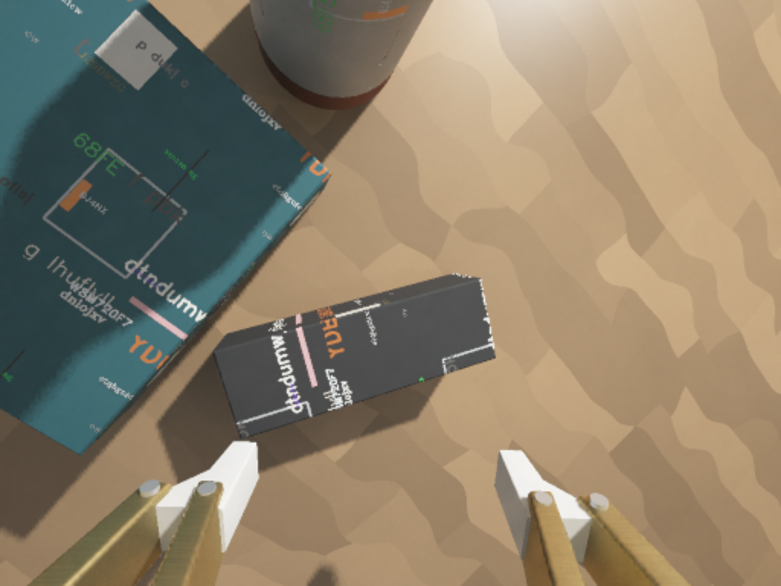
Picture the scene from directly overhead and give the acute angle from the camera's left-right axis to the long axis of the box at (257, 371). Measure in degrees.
13
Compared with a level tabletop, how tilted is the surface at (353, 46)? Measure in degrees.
90
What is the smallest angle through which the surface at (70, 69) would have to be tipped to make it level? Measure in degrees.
0
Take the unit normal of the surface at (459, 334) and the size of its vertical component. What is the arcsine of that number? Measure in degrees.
90
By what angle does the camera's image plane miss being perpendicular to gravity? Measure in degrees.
15
